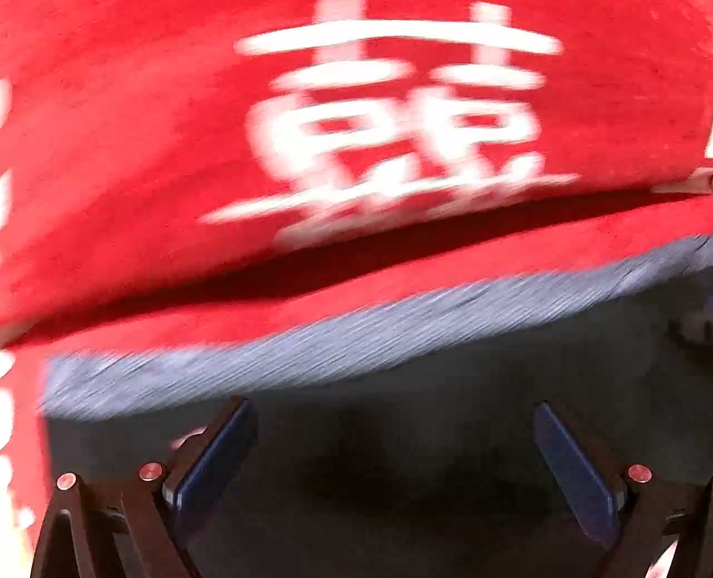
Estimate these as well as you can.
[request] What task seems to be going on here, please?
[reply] The gripper seems to be handling or getting ready to pick up a piece of clothing.
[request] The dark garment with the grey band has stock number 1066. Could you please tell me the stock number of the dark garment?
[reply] Stock number 1066.
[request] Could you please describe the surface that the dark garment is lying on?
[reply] It is lying on bright red fabric with white markings.
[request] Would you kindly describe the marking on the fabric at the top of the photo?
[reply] It has a large white symbol that looks like the Chinese double happiness character.
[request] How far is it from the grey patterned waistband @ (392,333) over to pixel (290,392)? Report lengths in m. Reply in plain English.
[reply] The grey patterned waistband @ (392,333) and pixel (290,392) are 0.056m apart.
